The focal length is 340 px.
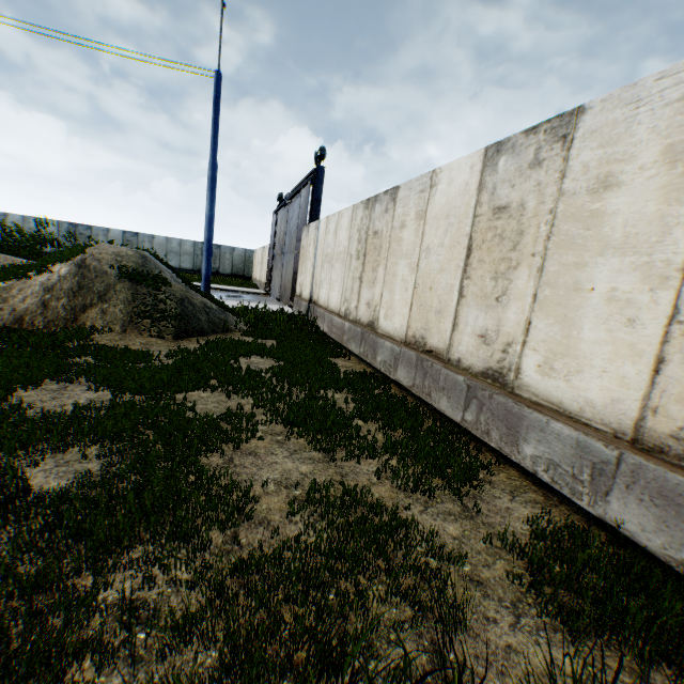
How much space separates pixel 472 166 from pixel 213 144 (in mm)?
9939

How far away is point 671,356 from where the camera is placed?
99.9 inches

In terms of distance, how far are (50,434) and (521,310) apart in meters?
4.89

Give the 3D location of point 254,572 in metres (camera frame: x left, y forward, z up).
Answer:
(0.54, 2.14, -1.44)

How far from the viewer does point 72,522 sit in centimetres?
217

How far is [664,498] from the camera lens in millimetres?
2496

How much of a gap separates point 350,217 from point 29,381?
748 centimetres

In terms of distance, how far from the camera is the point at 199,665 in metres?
1.51

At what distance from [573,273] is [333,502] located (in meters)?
3.05

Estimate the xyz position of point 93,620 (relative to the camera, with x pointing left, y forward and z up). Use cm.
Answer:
(127, 174, -142)

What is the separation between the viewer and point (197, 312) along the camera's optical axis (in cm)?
851

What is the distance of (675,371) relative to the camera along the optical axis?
8.23ft

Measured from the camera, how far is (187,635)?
173 cm

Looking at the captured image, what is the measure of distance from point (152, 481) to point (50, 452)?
1104 millimetres

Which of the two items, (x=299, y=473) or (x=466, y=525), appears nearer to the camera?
(x=466, y=525)

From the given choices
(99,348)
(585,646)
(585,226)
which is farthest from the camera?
(99,348)

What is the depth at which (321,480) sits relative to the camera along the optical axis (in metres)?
3.19

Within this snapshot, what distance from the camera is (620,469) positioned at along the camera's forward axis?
2771 mm

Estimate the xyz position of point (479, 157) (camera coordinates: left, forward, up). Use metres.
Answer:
(-1.85, 4.61, 2.49)

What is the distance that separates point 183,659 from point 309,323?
10378 mm

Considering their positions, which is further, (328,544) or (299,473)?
(299,473)

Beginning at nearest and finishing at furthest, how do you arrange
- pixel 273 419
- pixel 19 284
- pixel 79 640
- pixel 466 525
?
pixel 79 640, pixel 466 525, pixel 273 419, pixel 19 284

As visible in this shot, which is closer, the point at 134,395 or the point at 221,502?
the point at 221,502
